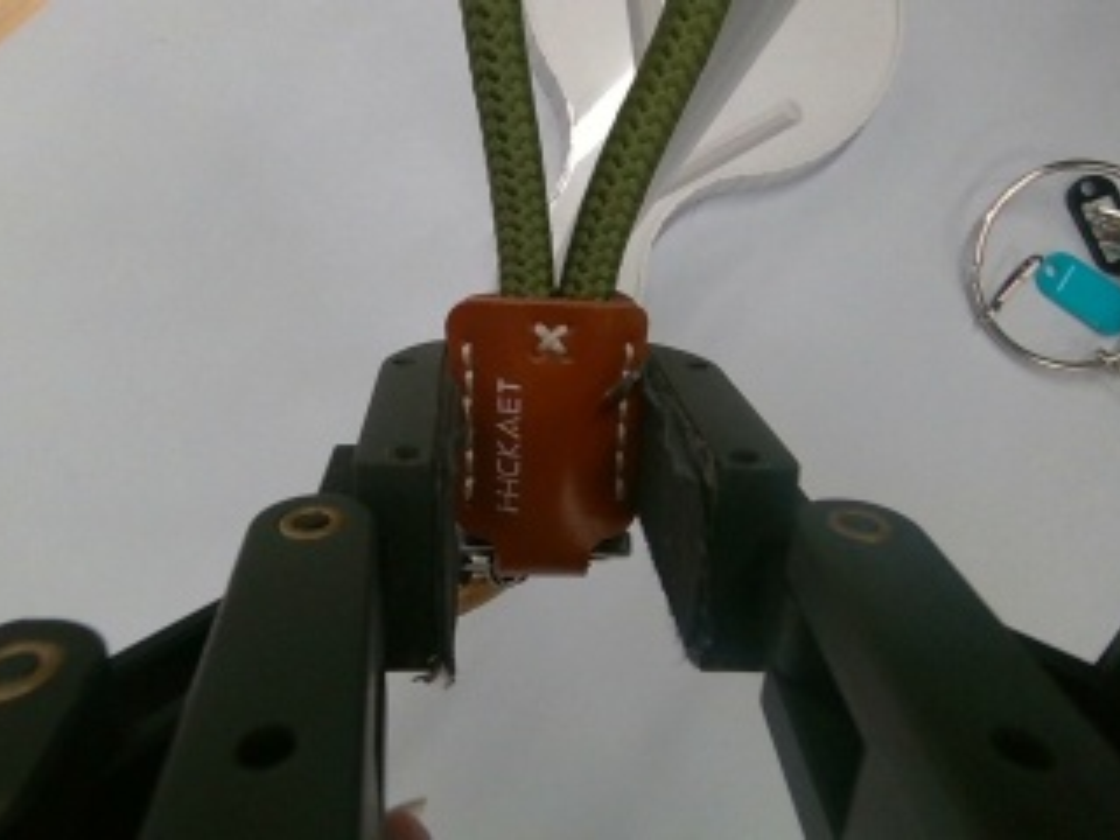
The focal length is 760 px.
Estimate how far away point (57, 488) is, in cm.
28.4
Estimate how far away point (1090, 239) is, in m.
0.34
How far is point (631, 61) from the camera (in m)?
0.32
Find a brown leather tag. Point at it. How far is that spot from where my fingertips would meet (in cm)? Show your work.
Where the fingertips would meet: pixel (530, 387), depth ≈ 10.8 cm
Brown leather tag: pixel (544, 358), depth ≈ 9.8 cm
Ahead = object depth - fingertip depth = 9.8 - 10.8 = -1.0 cm
Right of the fingertips ≈ 0.1 cm
Down from the fingertips ≈ -0.3 cm
Straight-line distance = √(ahead² + right² + down²) = √((-1.0)² + 0.1² + (-0.3)²) = 1.0 cm
